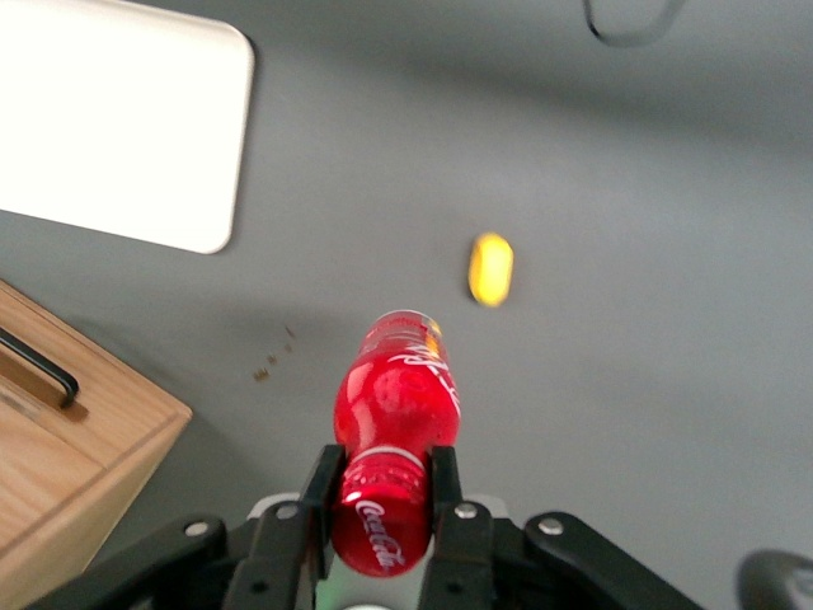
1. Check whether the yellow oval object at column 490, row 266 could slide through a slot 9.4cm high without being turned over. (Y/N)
Y
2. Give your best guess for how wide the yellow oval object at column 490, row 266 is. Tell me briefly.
About 5.2cm, judging by the image.
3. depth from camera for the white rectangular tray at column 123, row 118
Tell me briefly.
About 58.8cm.
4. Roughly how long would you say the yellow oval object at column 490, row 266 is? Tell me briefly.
close to 8.6cm
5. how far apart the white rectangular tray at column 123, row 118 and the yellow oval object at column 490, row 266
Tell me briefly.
About 47.8cm, straight-line.
